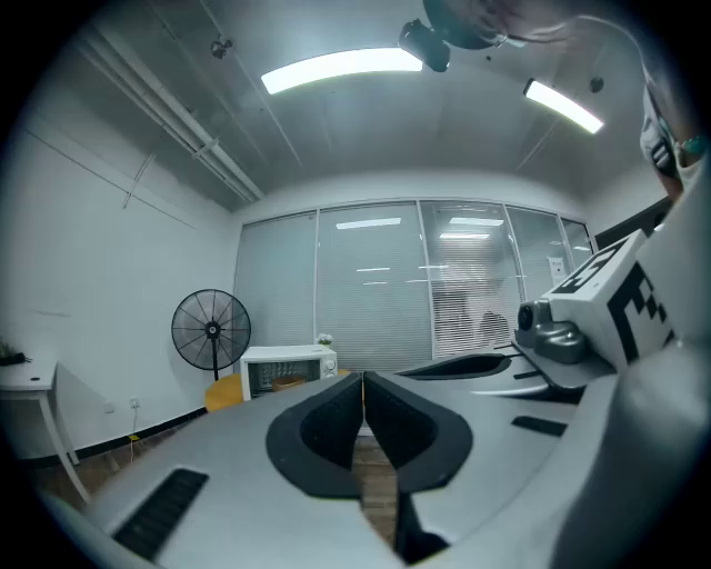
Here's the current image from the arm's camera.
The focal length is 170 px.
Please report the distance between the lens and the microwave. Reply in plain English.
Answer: It's 0.84 m away.
